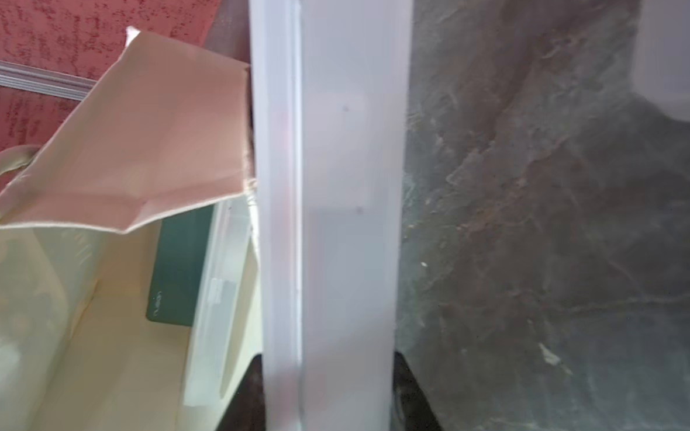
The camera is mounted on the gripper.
> camera to the spot at pixel (559,287) distance pls
Measure in centimetres. Answer in JSON.
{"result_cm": 14.1}
> camera to the spot at pixel (228,383) distance pls
Measure in centimetres. Answer in JSON.
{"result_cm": 32.1}
> camera to the spot at pixel (496,122) distance pls
Measure in centimetres. Answer in JSON.
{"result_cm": 16.0}
> camera to the spot at pixel (384,357) distance pls
Measure in centimetres. Answer in JSON.
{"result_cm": 7.3}
> camera to the spot at pixel (621,94) distance pls
Measure in centimetres. Answer in JSON.
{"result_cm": 12.5}
> camera to the spot at pixel (14,114) distance pls
Measure in centimetres. Answer in JSON.
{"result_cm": 72.2}
> Estimate depth: the spot at pixel (16,348). Measure in centimetres. Answer in JSON.
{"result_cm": 28.4}
> How far apart, point to point, are the spot at pixel (559,287) and the spot at pixel (496,122)? Measure in centimetres. Answer in JSON.
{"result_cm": 6.1}
